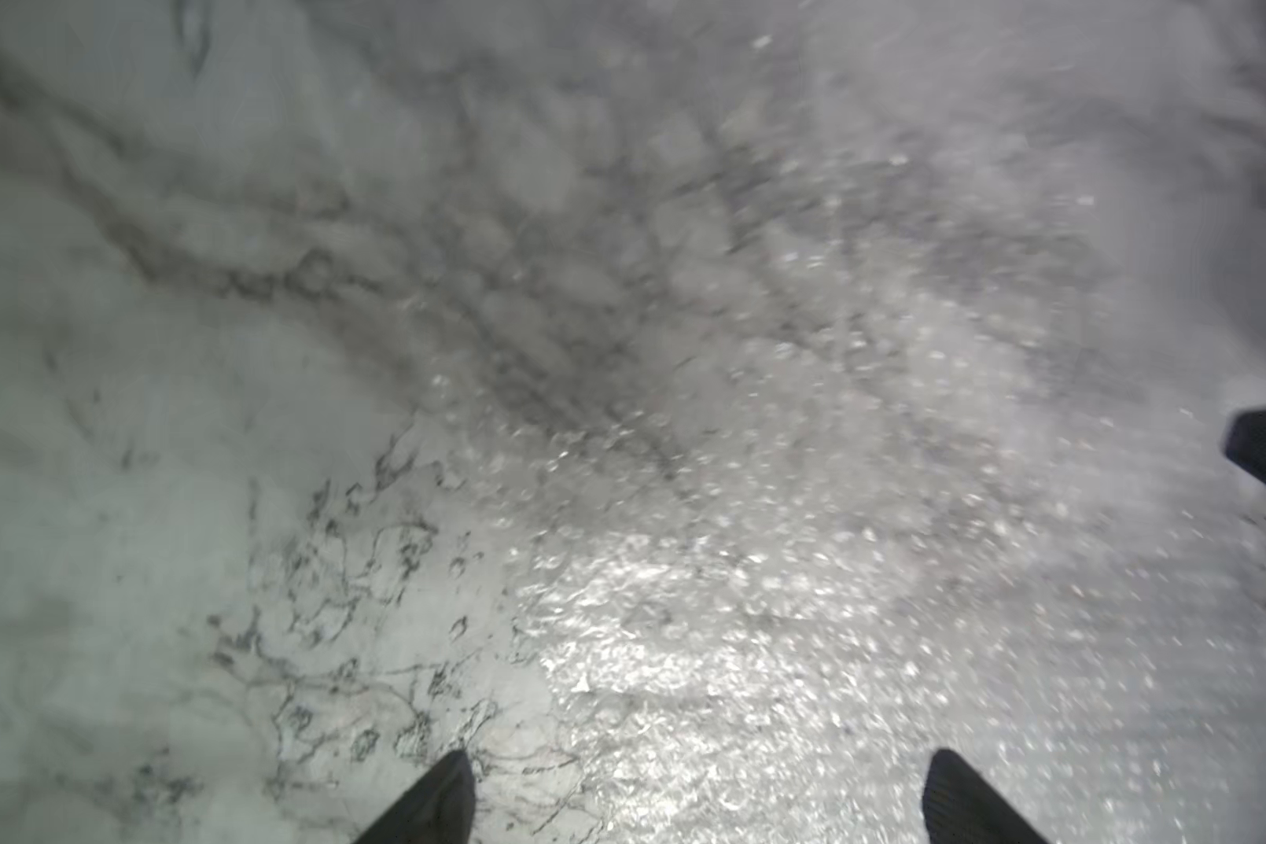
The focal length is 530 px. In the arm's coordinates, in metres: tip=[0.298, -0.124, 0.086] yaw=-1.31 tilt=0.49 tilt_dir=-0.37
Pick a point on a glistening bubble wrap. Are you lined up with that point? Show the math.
Glistening bubble wrap: at (775, 568)
Where the gripper would land: (615, 624)
Gap right in the picture ≈ 0.055 m
Gap up in the picture ≈ 0.013 m
Picture right, in the arm's axes = (cos(yaw), sin(yaw)) = (cos(-1.31), sin(-1.31)) = (0.258, -0.966)
Picture up, in the arm's axes = (-sin(yaw), cos(yaw)) = (0.966, 0.258)
Move = gap right * picture right + gap up * picture up = 0.055 * (0.258, -0.966) + 0.013 * (0.966, 0.258) = (0.027, -0.050) m
New position = tip + move = (0.298, -0.124) + (0.027, -0.050) = (0.325, -0.174) m
Length of the move = sqrt(0.027^2 + (-0.050)^2) = 0.057 m
Lined up (within 0.02 m)? 0.057 >= 0.02, so no
